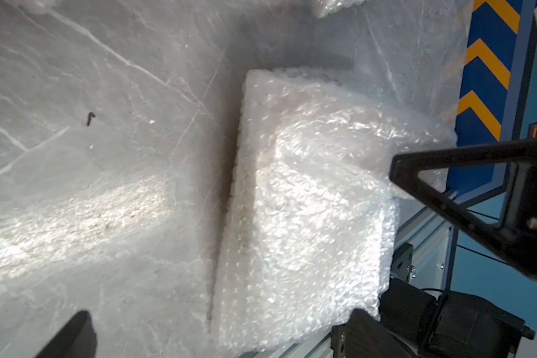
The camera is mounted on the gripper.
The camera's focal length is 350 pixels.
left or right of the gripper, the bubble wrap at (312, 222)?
right
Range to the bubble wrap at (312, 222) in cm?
22.9 centimetres
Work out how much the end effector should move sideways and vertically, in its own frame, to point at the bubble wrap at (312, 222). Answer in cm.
5.8 centimetres right; 6.5 centimetres down
